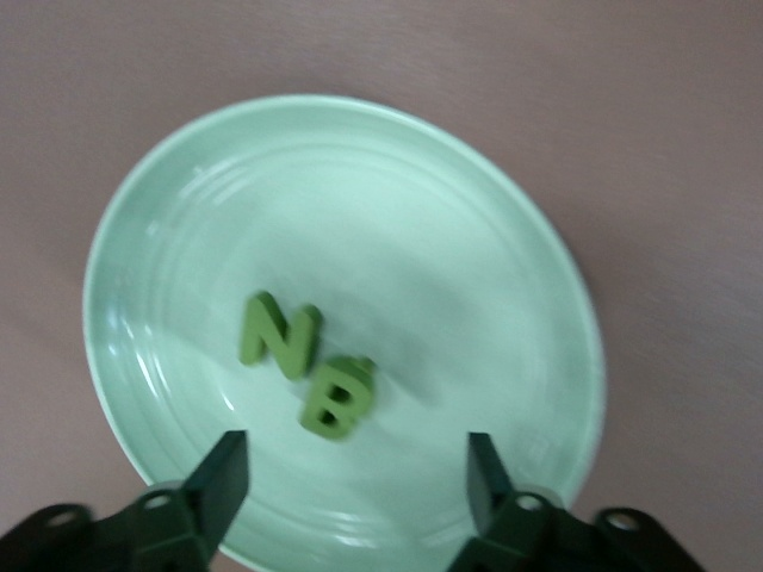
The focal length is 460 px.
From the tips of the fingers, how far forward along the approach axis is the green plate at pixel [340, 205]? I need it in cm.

1.9 centimeters.

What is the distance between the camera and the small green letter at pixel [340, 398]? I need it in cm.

17.9 centimeters.

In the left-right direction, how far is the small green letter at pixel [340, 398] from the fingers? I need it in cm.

Left by 0.7 centimeters.

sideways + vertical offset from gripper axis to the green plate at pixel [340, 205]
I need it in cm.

Left by 0.7 centimeters / up by 9.3 centimeters.

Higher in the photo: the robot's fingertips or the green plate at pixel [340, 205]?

The green plate at pixel [340, 205].

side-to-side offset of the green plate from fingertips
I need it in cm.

Left by 0.7 centimeters.

